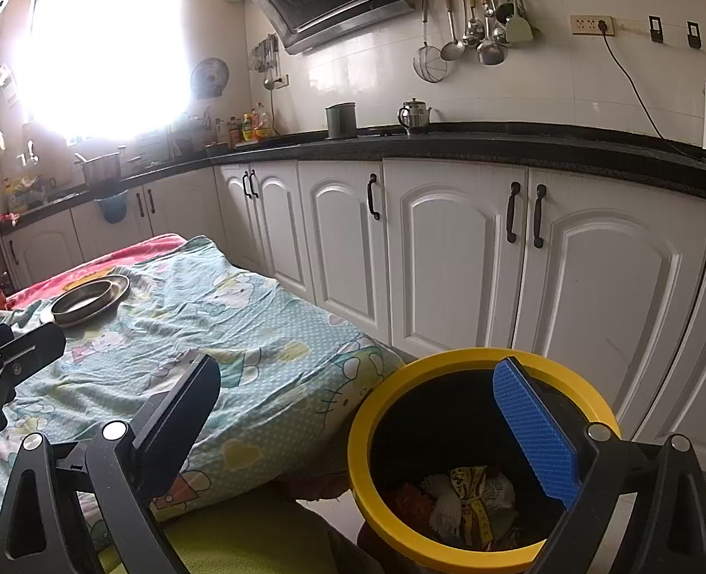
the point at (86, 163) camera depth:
125.5cm
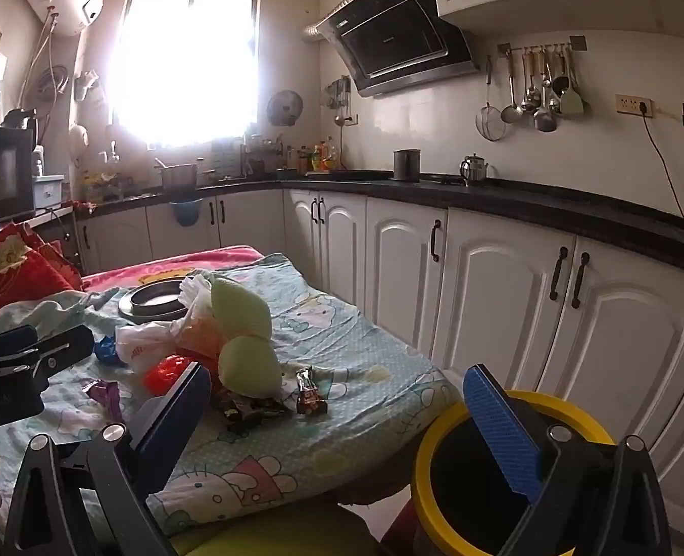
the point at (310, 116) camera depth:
228.9cm
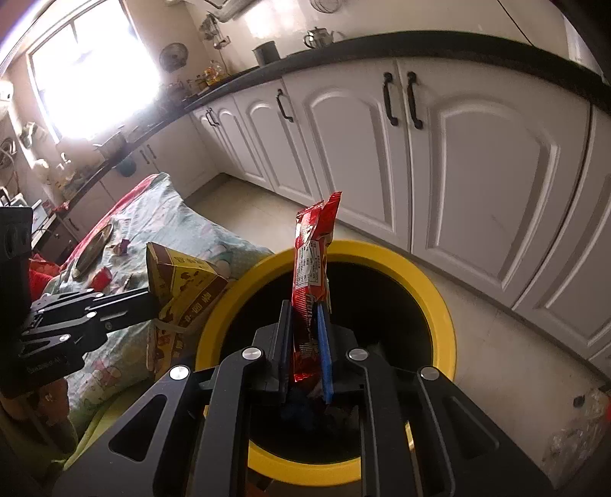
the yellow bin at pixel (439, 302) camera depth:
19.5cm
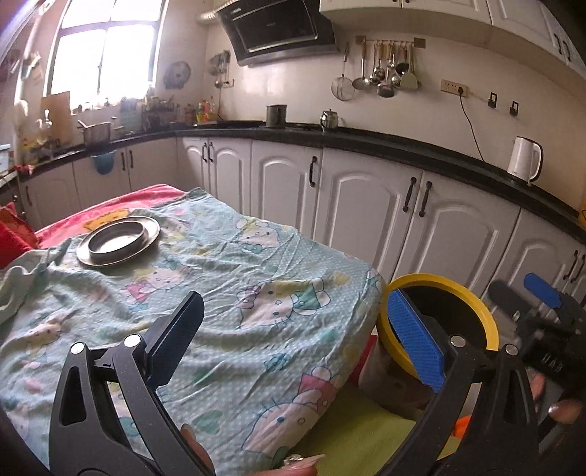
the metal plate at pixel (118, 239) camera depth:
37.2cm
